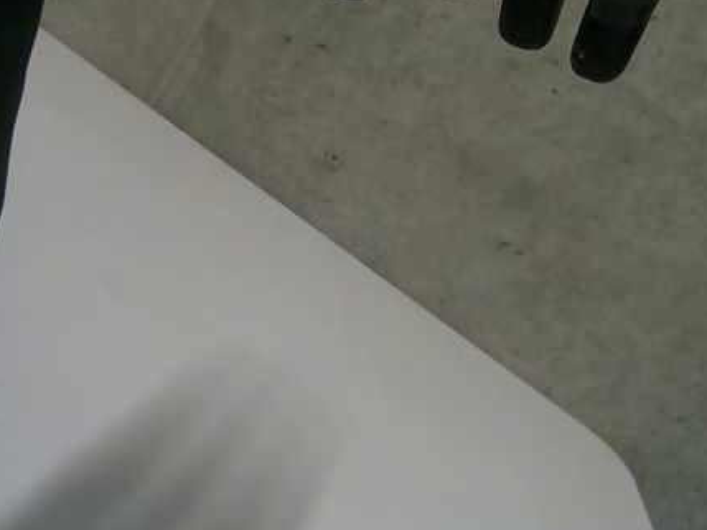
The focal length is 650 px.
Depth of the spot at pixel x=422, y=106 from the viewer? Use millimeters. 668 millimeters
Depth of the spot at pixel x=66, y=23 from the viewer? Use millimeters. 720 millimeters
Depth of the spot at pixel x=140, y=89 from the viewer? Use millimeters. 723 millimeters
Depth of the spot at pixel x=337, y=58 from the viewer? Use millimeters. 672 millimeters
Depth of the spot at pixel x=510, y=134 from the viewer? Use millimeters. 658 millimeters
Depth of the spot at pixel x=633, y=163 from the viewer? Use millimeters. 642 millimeters
